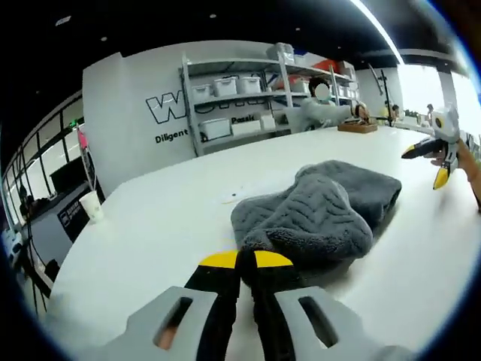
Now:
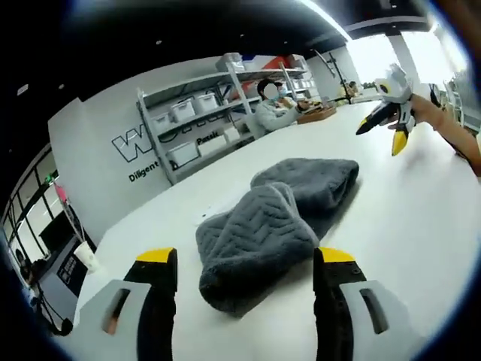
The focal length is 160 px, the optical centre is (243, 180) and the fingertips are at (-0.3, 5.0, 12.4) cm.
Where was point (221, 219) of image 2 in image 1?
[270, 199]
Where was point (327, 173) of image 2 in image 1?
[376, 185]
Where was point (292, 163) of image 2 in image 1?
[339, 166]
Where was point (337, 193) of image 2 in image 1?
[384, 208]
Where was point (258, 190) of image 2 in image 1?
[316, 176]
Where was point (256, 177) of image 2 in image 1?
[304, 170]
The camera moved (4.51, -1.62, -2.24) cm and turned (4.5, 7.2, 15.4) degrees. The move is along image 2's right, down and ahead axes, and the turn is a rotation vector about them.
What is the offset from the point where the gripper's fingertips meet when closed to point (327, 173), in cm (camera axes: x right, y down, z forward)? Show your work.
In image 1: (376, 185)
Lens distortion: too large to triangulate
Estimated depth ≈ 22.5 cm
Right of the camera ≈ 13.1 cm
Down from the camera ≈ -1.0 cm
Offset = (right, down, depth) − fingertips = (13.1, -1.0, 22.5) − (-0.3, 5.0, 12.4) = (13.4, -6.0, 10.1) cm
Would the fingertips close on that exact spot? no
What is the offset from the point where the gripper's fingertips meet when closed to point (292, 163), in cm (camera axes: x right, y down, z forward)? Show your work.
In image 1: (339, 166)
Lens distortion: too large to triangulate
Estimated depth ≈ 31.6 cm
Right of the camera ≈ 10.1 cm
Down from the camera ≈ -3.4 cm
Offset = (right, down, depth) − fingertips = (10.1, -3.4, 31.6) − (-0.3, 5.0, 12.4) = (10.4, -8.4, 19.2) cm
Would the fingertips close on that exact spot? no
